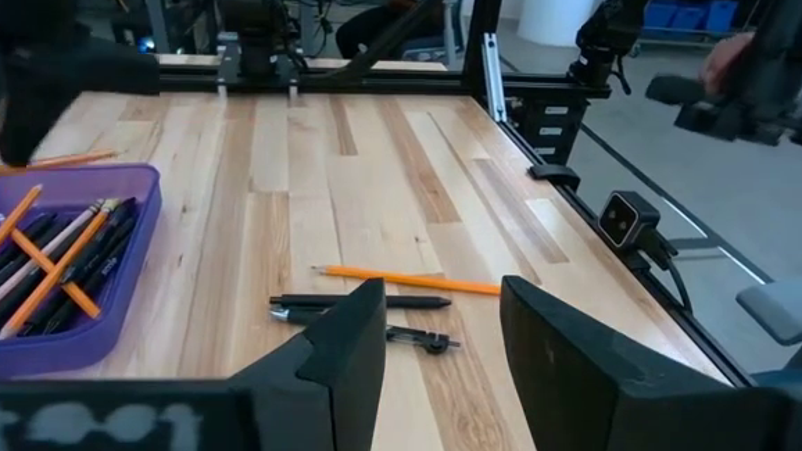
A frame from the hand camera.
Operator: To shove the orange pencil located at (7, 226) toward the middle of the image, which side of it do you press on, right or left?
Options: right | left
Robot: left
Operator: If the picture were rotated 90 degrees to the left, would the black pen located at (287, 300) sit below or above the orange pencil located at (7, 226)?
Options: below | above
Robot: above
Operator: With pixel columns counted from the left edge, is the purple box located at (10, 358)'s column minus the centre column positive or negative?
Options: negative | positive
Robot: negative
